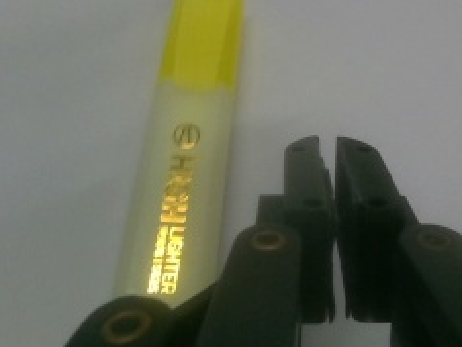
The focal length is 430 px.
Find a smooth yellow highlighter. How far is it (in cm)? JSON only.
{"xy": [169, 269], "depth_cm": 11.6}
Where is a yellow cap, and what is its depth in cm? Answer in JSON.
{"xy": [206, 20], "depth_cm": 14.4}
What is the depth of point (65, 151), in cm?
13.2
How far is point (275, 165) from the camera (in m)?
0.14
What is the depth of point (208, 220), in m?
0.12
